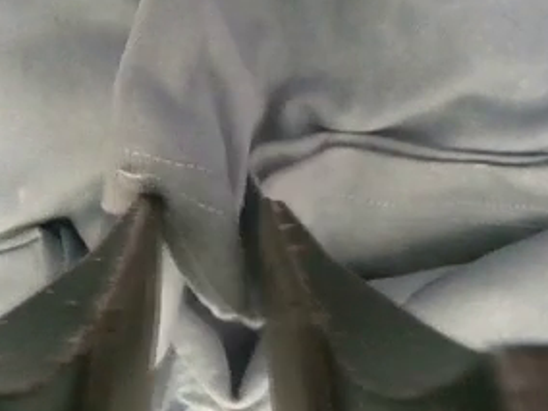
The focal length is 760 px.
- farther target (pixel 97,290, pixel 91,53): pixel 91,53
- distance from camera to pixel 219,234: 15.2 cm
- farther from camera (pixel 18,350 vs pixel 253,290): pixel 253,290
